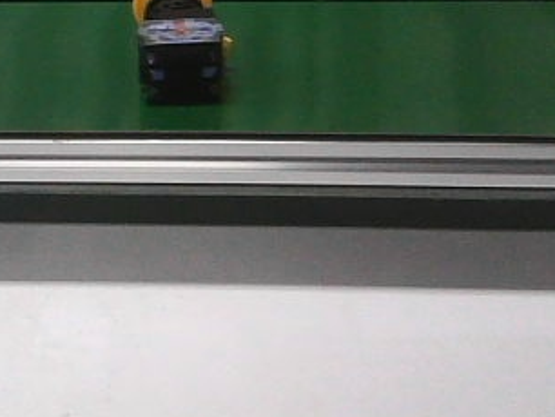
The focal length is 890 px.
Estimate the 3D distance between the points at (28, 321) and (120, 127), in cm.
8.6
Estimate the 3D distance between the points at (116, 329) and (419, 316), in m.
0.12
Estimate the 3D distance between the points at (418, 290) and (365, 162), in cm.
6.0
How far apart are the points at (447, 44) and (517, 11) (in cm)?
6.0
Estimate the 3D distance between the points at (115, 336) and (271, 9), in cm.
20.2
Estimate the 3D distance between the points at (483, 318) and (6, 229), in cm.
21.3
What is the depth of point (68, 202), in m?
0.44
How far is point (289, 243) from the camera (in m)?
0.40
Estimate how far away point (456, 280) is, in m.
0.38
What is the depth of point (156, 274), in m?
0.38
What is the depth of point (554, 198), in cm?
42.9
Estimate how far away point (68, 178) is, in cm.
37.0
